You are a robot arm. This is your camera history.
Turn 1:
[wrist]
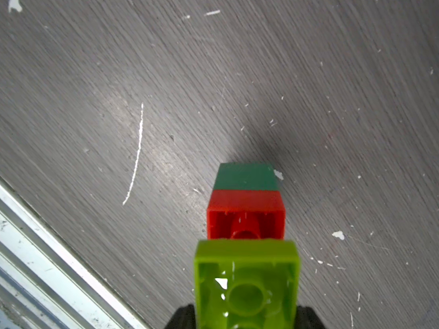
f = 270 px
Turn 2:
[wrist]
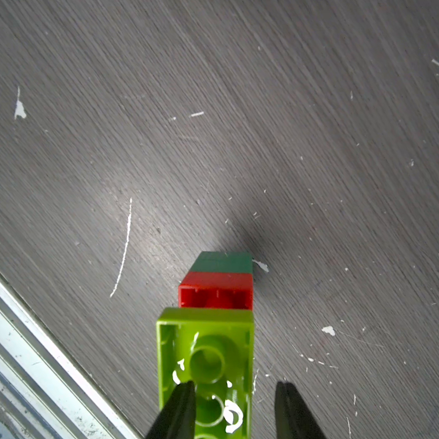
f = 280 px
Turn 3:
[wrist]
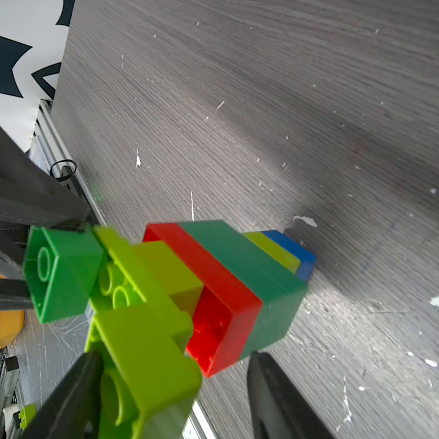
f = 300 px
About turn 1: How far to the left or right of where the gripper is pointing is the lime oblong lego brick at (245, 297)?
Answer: 2 millimetres to the left
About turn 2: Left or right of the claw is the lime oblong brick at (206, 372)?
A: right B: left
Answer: B
